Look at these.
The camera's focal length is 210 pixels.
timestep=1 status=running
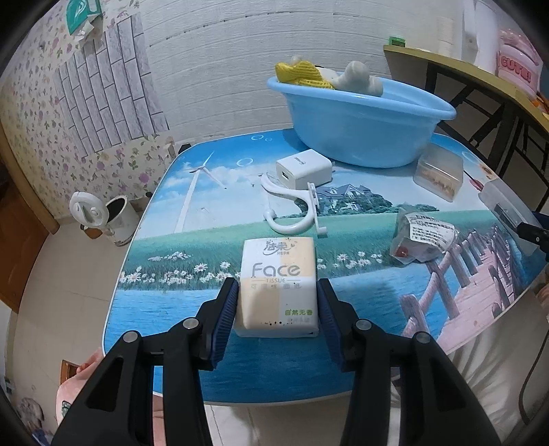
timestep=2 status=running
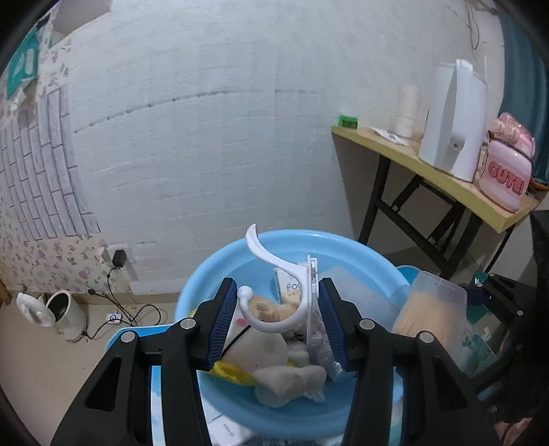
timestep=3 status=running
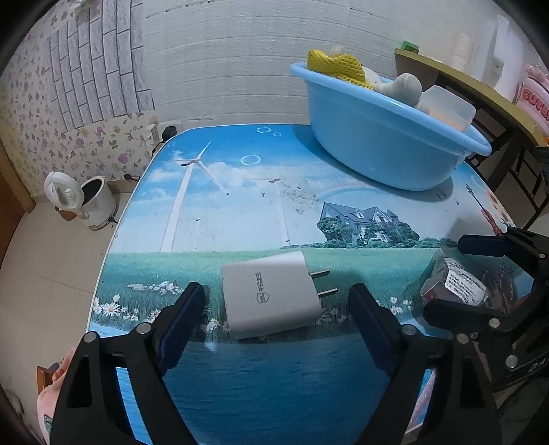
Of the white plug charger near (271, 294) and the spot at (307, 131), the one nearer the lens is the white plug charger near (271, 294).
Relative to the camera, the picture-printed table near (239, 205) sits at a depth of 17 centimetres.
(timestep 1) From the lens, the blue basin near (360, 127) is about 17 centimetres away.
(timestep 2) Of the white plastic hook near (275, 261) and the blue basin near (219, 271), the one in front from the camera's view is the white plastic hook.
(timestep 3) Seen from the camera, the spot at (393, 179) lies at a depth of 18 centimetres.
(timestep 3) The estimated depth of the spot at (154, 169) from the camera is 20 centimetres.
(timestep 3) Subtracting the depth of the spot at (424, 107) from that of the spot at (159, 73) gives 40 centimetres.
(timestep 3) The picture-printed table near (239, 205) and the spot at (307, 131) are 17 centimetres apart.
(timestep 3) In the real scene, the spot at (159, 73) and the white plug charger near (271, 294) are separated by 83 centimetres, point to point.
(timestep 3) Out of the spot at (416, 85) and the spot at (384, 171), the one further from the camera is the spot at (384, 171).
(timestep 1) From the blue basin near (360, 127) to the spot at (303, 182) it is 8 centimetres.
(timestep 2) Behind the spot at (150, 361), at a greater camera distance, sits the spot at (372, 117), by 56 centimetres.
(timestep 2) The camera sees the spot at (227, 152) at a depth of 59 centimetres.
